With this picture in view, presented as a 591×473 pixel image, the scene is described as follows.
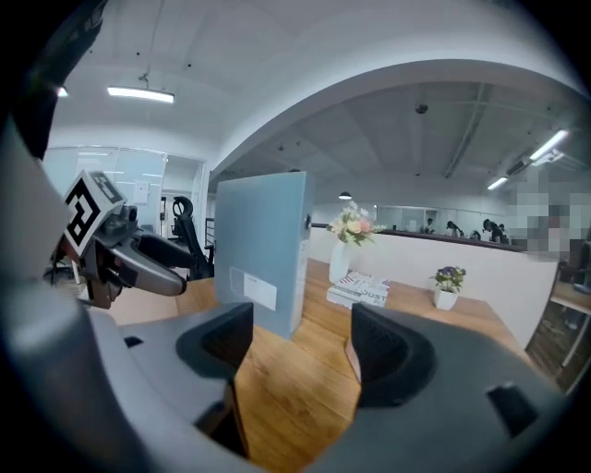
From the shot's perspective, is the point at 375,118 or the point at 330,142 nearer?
the point at 375,118

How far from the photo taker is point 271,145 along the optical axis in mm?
3577

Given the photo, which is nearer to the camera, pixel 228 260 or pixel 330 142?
pixel 228 260

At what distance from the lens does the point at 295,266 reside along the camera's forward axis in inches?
8.93

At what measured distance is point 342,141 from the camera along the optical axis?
340.6 cm

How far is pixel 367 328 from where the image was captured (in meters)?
0.066

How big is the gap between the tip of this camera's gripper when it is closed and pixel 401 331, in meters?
0.080

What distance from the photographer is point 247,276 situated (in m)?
0.266

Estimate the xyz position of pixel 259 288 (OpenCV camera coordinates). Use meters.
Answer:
(-0.082, 0.105, 0.253)

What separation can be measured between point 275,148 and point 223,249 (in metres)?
4.346

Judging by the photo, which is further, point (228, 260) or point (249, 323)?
point (228, 260)

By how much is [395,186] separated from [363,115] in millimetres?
3297

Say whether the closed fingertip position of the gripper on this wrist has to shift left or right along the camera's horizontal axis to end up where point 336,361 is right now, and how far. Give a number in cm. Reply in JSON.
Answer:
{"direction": "right", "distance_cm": 6.9}

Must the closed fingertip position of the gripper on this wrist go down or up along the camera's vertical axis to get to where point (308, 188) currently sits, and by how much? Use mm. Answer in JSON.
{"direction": "up", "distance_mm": 129}

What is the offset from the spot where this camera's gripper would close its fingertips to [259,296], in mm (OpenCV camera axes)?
(-74, 68, 146)

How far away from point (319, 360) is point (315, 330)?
82 mm

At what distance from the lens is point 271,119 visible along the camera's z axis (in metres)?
1.279

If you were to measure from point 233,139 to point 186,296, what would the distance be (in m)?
2.669

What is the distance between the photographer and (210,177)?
3.103 m

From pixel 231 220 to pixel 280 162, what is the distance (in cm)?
485.8

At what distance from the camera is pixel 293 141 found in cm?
348.6

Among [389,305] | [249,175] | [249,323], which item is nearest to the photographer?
[249,323]

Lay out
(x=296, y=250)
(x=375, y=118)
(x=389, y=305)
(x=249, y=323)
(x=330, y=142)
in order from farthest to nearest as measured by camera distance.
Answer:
1. (x=330, y=142)
2. (x=375, y=118)
3. (x=389, y=305)
4. (x=296, y=250)
5. (x=249, y=323)

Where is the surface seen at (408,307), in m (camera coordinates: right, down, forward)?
(0.352, 0.240, 0.359)

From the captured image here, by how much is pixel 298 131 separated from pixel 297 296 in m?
3.969

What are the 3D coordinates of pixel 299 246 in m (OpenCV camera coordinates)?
(-0.003, 0.019, 0.225)

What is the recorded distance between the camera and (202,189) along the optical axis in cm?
275.3
